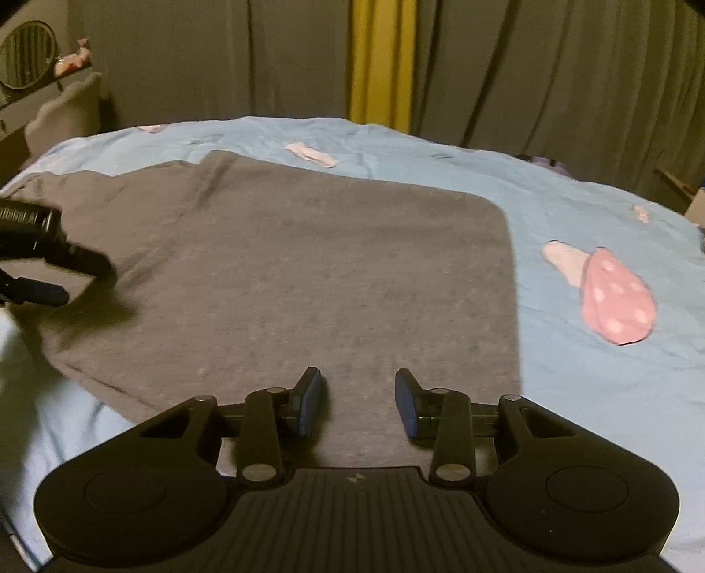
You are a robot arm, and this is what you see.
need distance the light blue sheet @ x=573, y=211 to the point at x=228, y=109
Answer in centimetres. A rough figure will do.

134 cm

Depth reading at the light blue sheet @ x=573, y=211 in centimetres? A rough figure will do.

36 cm

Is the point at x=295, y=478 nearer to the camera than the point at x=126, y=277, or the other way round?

The point at x=295, y=478

